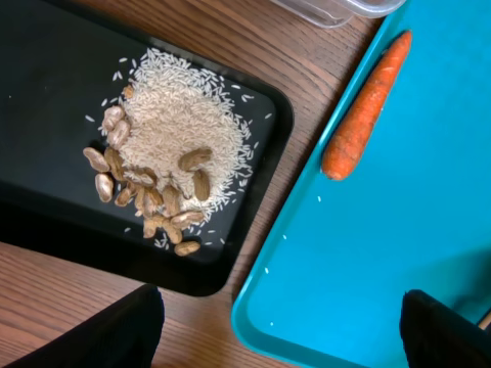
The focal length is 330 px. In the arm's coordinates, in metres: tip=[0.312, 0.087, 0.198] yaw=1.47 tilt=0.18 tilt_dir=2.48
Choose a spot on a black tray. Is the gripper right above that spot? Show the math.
Black tray: pixel (40, 49)
Where the gripper would land: (259, 155)
Error right in the image: about -0.163 m
Error up in the image: about 0.082 m
Image right, in the arm's axes = (cos(yaw), sin(yaw)) = (cos(1.47), sin(1.47)) = (0.101, 0.995)
Image up, in the arm's axes = (-sin(yaw), cos(yaw)) = (-0.995, 0.101)
Move = error right * image right + error up * image up = -0.163 * (0.101, 0.995) + 0.082 * (-0.995, 0.101) = (-0.098, -0.154) m
Target = tip + move = (0.312, 0.087) + (-0.098, -0.154) = (0.214, -0.067) m
Distance to move = sqrt((-0.098)^2 + (-0.154)^2) = 0.183 m
Lined up (within 0.02 m)? 0.183 >= 0.02, so no
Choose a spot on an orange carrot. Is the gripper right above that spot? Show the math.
Orange carrot: pixel (347, 144)
Where the gripper would land: (259, 155)
Error right in the image: about 0.070 m
Error up in the image: about 0.013 m
Image right, in the arm's axes = (cos(yaw), sin(yaw)) = (cos(1.47), sin(1.47)) = (0.101, 0.995)
Image up, in the arm's axes = (-sin(yaw), cos(yaw)) = (-0.995, 0.101)
Move = error right * image right + error up * image up = 0.070 * (0.101, 0.995) + 0.013 * (-0.995, 0.101) = (-0.006, 0.071) m
Target = tip + move = (0.312, 0.087) + (-0.006, 0.071) = (0.306, 0.158) m
Distance to move = sqrt((-0.006)^2 + 0.071^2) = 0.071 m
Lined up (within 0.02 m)? 0.071 >= 0.02, so no
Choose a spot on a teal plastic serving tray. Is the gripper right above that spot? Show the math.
Teal plastic serving tray: pixel (483, 168)
Where the gripper would land: (259, 155)
Error right in the image: about 0.208 m
Error up in the image: about -0.013 m
Image right, in the arm's axes = (cos(yaw), sin(yaw)) = (cos(1.47), sin(1.47)) = (0.101, 0.995)
Image up, in the arm's axes = (-sin(yaw), cos(yaw)) = (-0.995, 0.101)
Move = error right * image right + error up * image up = 0.208 * (0.101, 0.995) + (-0.013) * (-0.995, 0.101) = (0.034, 0.206) m
Target = tip + move = (0.312, 0.087) + (0.034, 0.206) = (0.346, 0.293) m
Distance to move = sqrt(0.034^2 + 0.206^2) = 0.209 m
Lined up (within 0.02 m)? 0.209 >= 0.02, so no
